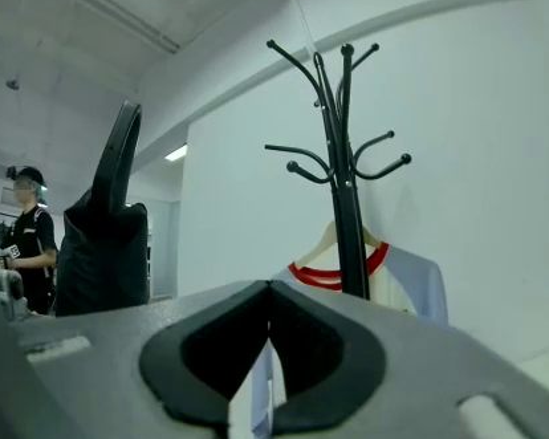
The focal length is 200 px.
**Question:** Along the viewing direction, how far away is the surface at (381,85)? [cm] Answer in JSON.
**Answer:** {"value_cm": 65.8}

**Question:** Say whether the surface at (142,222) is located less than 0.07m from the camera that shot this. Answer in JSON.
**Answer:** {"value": false}

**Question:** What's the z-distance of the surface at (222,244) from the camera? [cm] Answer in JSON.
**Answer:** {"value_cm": 105.5}

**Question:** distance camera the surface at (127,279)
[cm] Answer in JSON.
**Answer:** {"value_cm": 13.8}

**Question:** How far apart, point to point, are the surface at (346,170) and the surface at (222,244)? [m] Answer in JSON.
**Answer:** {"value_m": 0.820}

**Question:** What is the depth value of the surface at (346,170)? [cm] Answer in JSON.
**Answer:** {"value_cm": 39.5}

